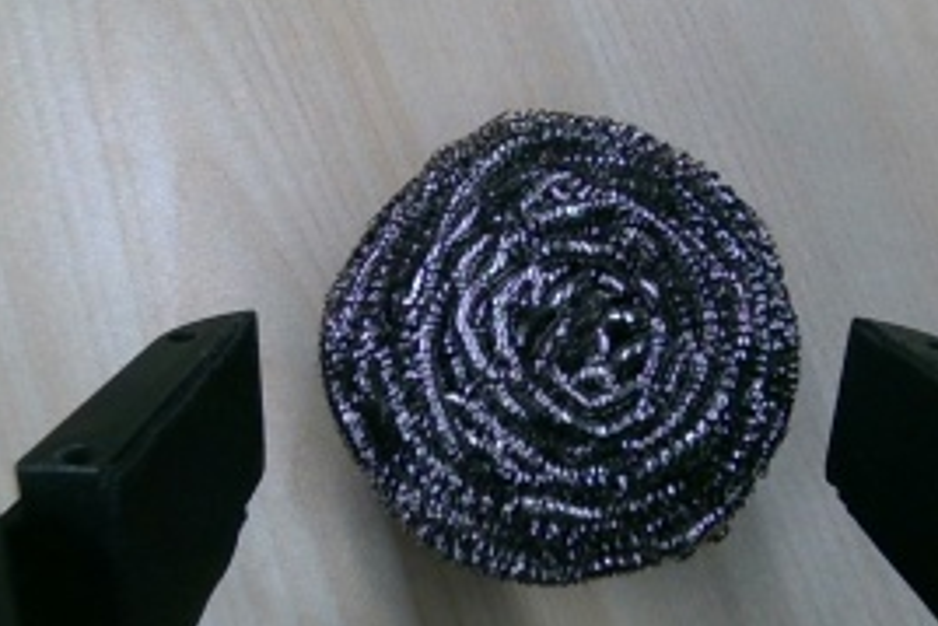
From this photo, how wide is the round steel-wool scourer @ (561, 323), in mm? Tell me briefly. About 57 millimetres.
depth from camera for the round steel-wool scourer @ (561, 323)
Use mm. Tell me briefly. 88 millimetres.
